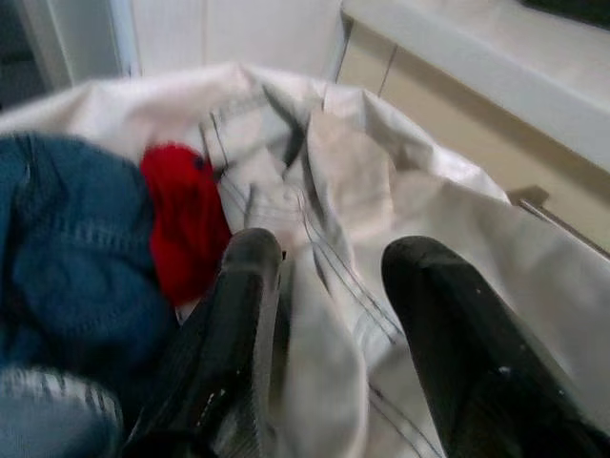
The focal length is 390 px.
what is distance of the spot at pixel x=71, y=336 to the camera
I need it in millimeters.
About 224 mm from the camera.

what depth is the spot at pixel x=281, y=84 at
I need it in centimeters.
30.6 cm.

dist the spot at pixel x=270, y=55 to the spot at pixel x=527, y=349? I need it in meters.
They're about 0.364 m apart.

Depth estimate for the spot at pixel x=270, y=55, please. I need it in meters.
The camera is 0.369 m from the spot at pixel x=270, y=55.

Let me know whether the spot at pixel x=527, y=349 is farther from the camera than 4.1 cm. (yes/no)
Yes.

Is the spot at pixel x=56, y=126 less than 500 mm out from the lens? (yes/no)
Yes.

